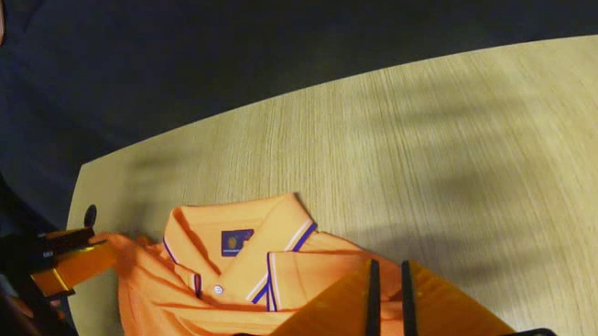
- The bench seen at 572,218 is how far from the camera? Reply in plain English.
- The depth of the bench seen at 572,218 is 14.6 cm.
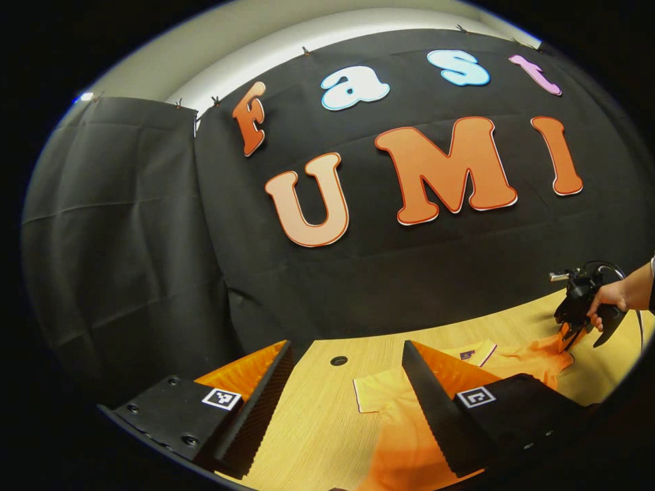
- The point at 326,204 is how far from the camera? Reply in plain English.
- The depth of the point at 326,204 is 60.5 cm.
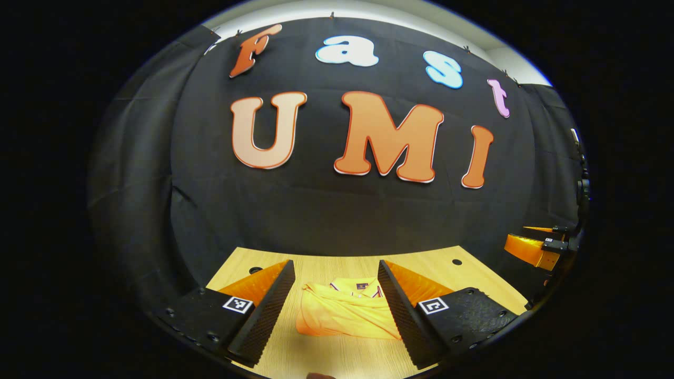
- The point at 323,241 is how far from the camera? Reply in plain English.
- The depth of the point at 323,241 is 58.7 cm.
